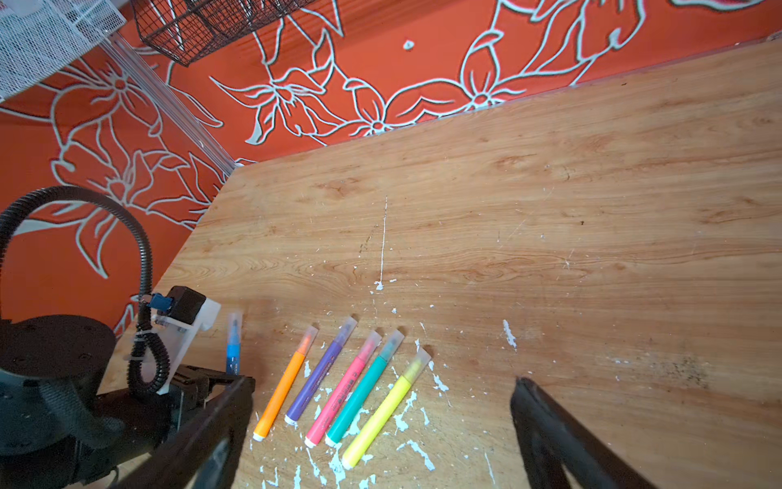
**Question:** How far does the hand need to go straight ahead to be even with the purple pen at (297, 408)?
[A] 39 millimeters
[B] 75 millimeters
[C] 145 millimeters
[D] 279 millimeters
**Answer:** [C]

**Question:** How far does the purple pen at (297, 408) sit to either side of the jaws?
[A] 98 millimeters right
[B] 98 millimeters left
**Answer:** [B]

**Question:** How much must you move, and which ways, to put your fingers on the yellow pen at (354, 452)?
[A] 26 millimeters right, 220 millimeters down, 94 millimeters forward
[B] 26 millimeters right, 220 millimeters up, 94 millimeters forward
[C] 26 millimeters left, 220 millimeters down, 94 millimeters forward
[D] 26 millimeters left, 220 millimeters up, 94 millimeters forward
**Answer:** [C]

**Question:** Should the gripper go up or down in the onboard camera view so it's aimed squarely at the purple pen at (297, 408)?
[A] down
[B] up
**Answer:** [A]

